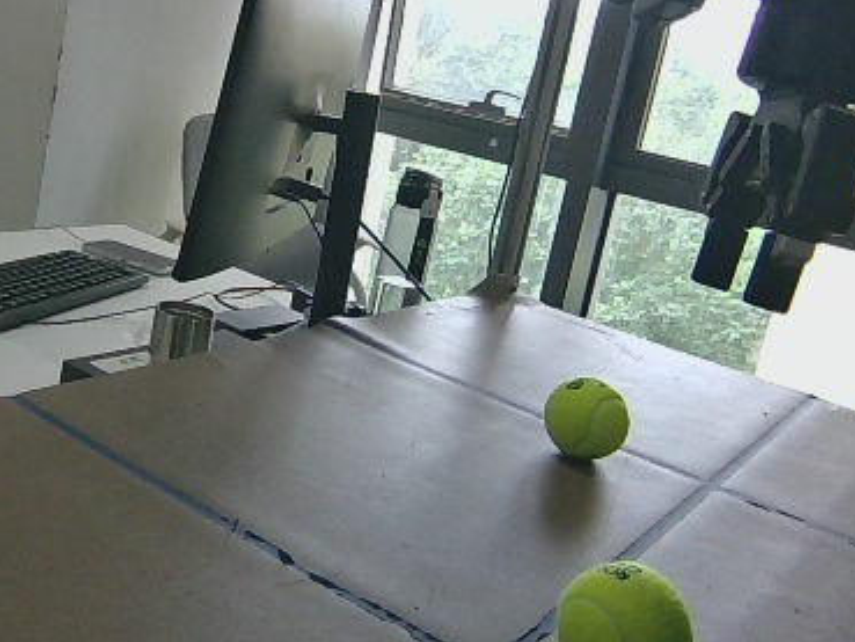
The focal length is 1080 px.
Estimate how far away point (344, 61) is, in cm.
137.1
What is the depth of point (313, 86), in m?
1.26
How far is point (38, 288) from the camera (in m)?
1.34
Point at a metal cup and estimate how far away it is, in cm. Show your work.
Location: (179, 325)
Edge pixels: (151, 331), (212, 331)
Size in the image = 212 - 151 = 61 px
Real size ~ 5.6 cm
Distance = focal length * real size / size in the image = 1080 * 5.6 / 61 = 99.1 cm
